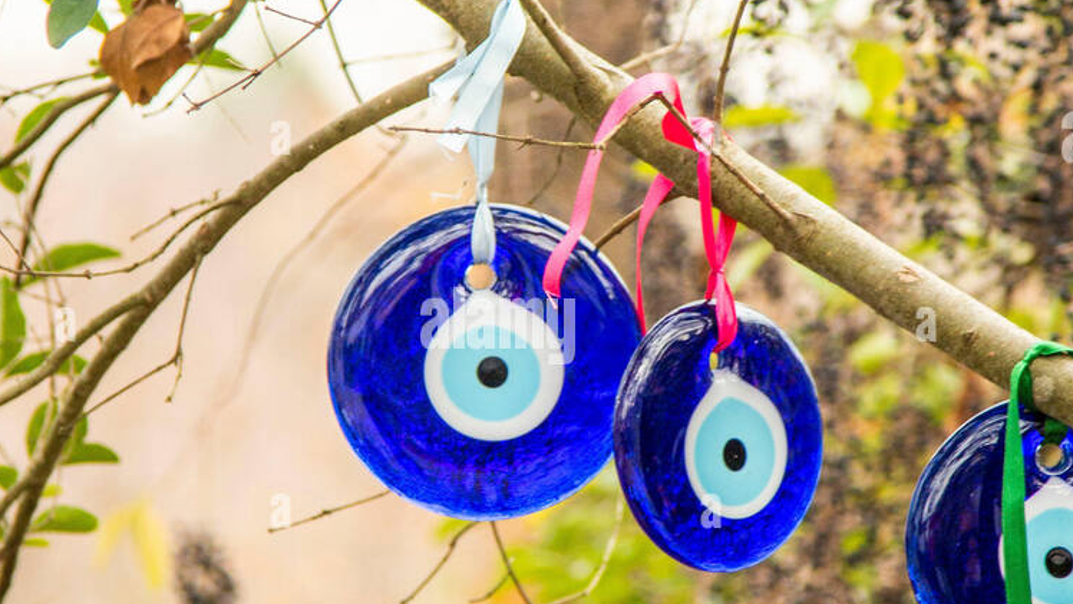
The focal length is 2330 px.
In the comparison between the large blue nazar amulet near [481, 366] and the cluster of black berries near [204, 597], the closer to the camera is the large blue nazar amulet.
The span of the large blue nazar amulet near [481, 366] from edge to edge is 9.9 cm.
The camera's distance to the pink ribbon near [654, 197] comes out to 74.3 cm.
